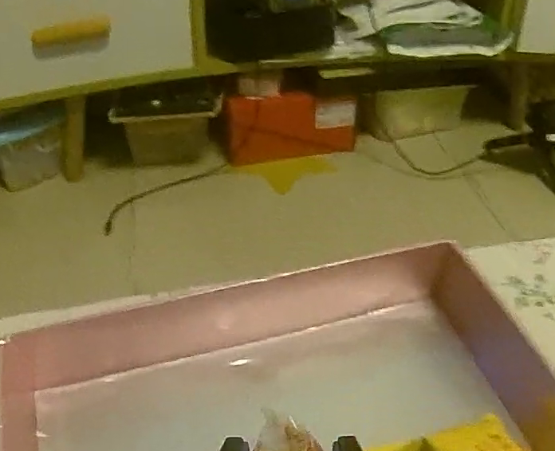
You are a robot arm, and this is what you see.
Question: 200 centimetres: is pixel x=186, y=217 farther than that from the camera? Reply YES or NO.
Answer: NO

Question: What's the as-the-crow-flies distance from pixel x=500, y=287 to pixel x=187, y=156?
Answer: roughly 78.0 centimetres

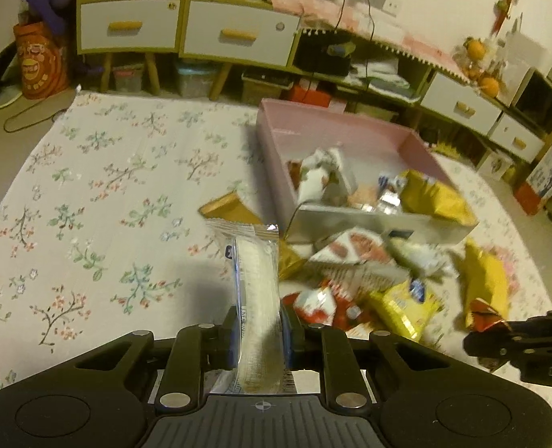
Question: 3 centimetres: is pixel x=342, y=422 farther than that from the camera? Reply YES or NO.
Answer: YES

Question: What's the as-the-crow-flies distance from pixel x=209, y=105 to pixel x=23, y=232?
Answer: roughly 30.9 centimetres

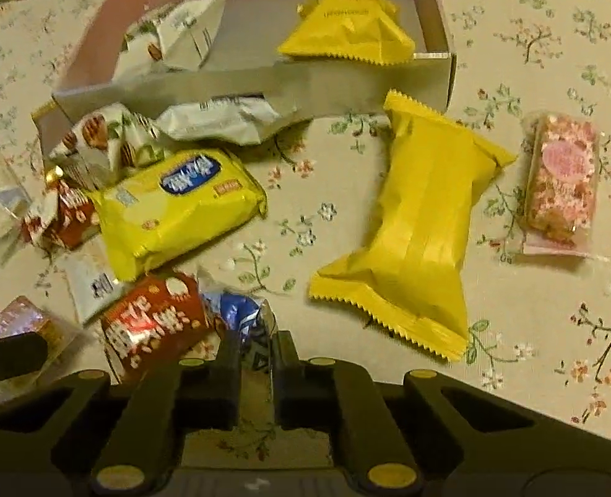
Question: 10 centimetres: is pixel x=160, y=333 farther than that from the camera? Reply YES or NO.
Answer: YES

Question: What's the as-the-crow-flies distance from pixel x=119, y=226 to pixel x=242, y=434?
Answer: roughly 11.7 centimetres

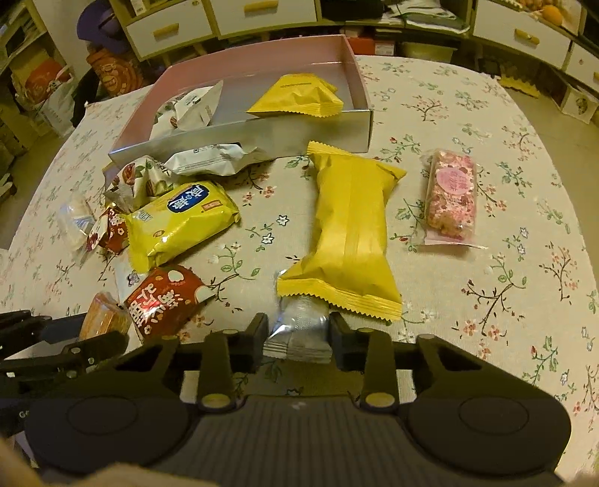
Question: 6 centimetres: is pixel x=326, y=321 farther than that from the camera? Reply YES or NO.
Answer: YES

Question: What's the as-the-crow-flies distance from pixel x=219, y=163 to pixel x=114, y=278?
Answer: roughly 14.0 centimetres

